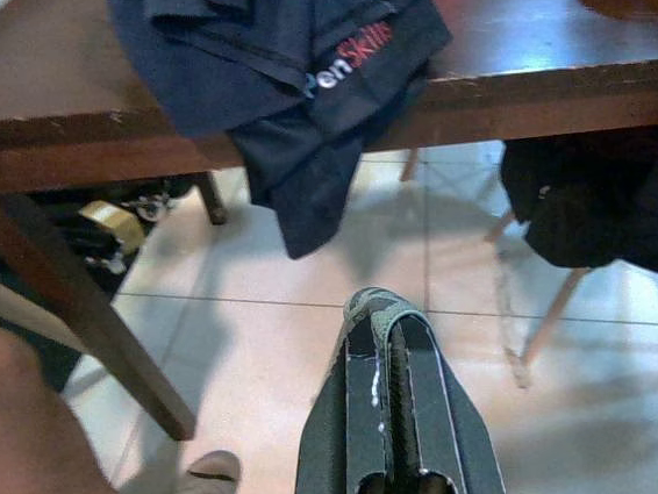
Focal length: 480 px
farther-by the surface at <406, 252> vs the surface at <645, 57>: 71 centimeters
the surface at <215, 69> behind the surface at <422, 467> (depth): 26 centimeters
Distance (the surface at <406, 252>, the surface at <422, 467>): 102 centimeters
the surface at <495, 5> observed depth: 46 centimeters
